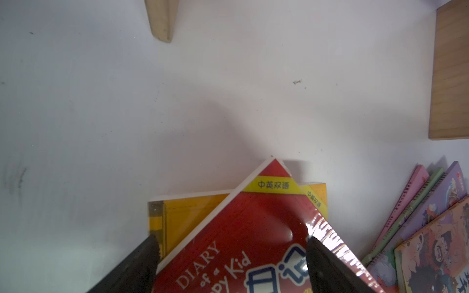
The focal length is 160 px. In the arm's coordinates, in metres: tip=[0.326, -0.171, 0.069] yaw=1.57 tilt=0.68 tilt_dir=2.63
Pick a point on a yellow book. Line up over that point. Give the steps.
Yellow book: pixel (187, 215)
Where the gripper would land: (228, 238)
Error right in the picture ≈ -0.024 m
Error up in the picture ≈ 0.011 m
Picture right, in the arm's axes = (cos(yaw), sin(yaw)) = (cos(1.57), sin(1.57)) = (0.001, 1.000)
Picture up, in the arm's axes = (-sin(yaw), cos(yaw)) = (-1.000, 0.001)
Move = error right · picture right + error up · picture up = -0.024 · (0.001, 1.000) + 0.011 · (-1.000, 0.001) = (-0.011, -0.024) m
Target = tip + move = (0.326, -0.171) + (-0.011, -0.024) = (0.315, -0.195) m
Length of the move = √((-0.011)² + (-0.024)²) = 0.026 m
Already lined up (within 0.02 m)? 0.026 ≥ 0.02, so no
